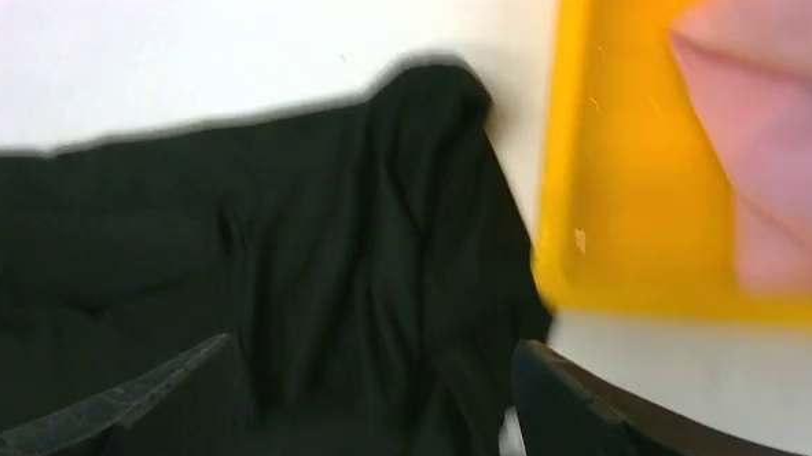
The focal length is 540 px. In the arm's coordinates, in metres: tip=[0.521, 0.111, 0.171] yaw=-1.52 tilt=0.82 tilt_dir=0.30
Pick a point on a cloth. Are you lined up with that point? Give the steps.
Cloth: pixel (346, 235)
Spot straight below the gripper: (447, 295)
Offset right in the picture ~ -0.056 m
Offset up in the picture ~ 0.032 m
Picture right, in the arm's axes = (cos(yaw), sin(yaw)) = (cos(-1.52), sin(-1.52)) = (0.051, -0.999)
Picture up, in the arm's axes = (-sin(yaw), cos(yaw)) = (0.999, 0.051)
Move = offset right * picture right + offset up * picture up = -0.056 * (0.051, -0.999) + 0.032 * (0.999, 0.051) = (0.029, 0.058) m
New position = tip + move = (0.521, 0.111) + (0.029, 0.058) = (0.550, 0.169) m
Length of the move = sqrt(0.029**2 + 0.058**2) = 0.065 m
Lined up (within 0.02 m)? 0.065 >= 0.02, so no
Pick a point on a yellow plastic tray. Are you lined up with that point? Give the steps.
Yellow plastic tray: pixel (636, 210)
Spot straight below the gripper: (447, 295)
Offset right in the picture ~ 0.090 m
Offset up in the picture ~ 0.045 m
Picture right, in the arm's axes = (cos(yaw), sin(yaw)) = (cos(-1.52), sin(-1.52)) = (0.051, -0.999)
Picture up, in the arm's axes = (-sin(yaw), cos(yaw)) = (0.999, 0.051)
Move = offset right * picture right + offset up * picture up = 0.090 * (0.051, -0.999) + 0.045 * (0.999, 0.051) = (0.050, -0.088) m
New position = tip + move = (0.521, 0.111) + (0.050, -0.088) = (0.571, 0.023) m
Length of the move = sqrt(0.050**2 + (-0.088)**2) = 0.101 m
Lined up (within 0.02 m)? 0.101 >= 0.02, so no
